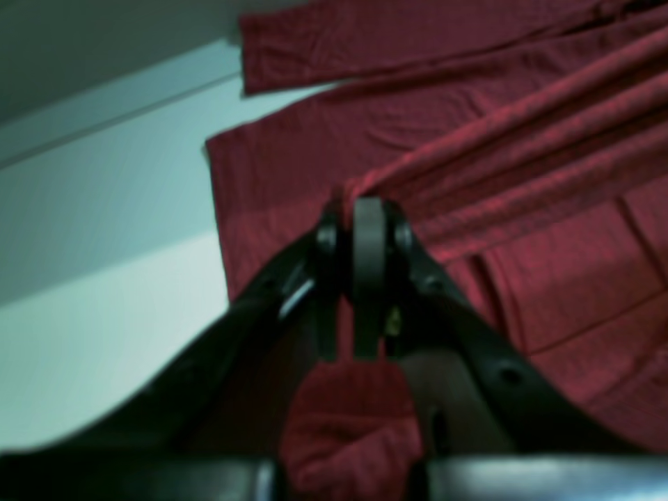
Euclidean the surface at 176,82–the sleeve at 394,42	9 inches
the sleeve at 394,42 compared to the T-shirt at 568,279, nearer	the T-shirt
lens-to-surface at 163,43 distance	17 inches
range delta the surface at 33,225 minus the surface at 186,282	3 inches
Distance (the surface at 613,394, the T-shirt at 568,279)	3 inches
camera depth of the surface at 176,82	16 inches
Distance (the surface at 33,225, the surface at 163,43)	9 inches
distance camera to the surface at 613,394	8 inches
